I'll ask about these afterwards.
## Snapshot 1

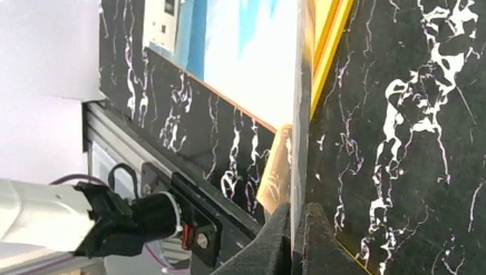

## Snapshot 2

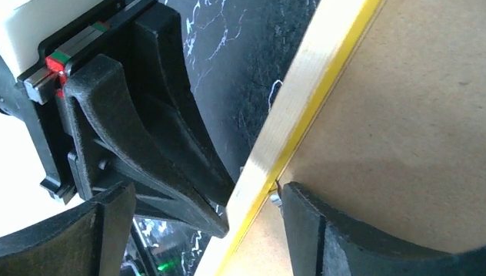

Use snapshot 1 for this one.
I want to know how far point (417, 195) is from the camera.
Point (417, 195) sits about 14.5in away.
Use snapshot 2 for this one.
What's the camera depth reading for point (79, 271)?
Close to 3.3in.
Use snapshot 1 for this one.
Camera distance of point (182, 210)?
26.7in, roughly.
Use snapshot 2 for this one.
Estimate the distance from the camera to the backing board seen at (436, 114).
That's 3.8in.
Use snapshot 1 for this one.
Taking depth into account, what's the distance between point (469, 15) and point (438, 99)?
approx 2.5in
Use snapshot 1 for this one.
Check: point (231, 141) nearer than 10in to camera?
No
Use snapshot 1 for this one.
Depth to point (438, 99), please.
Approximately 13.5in.
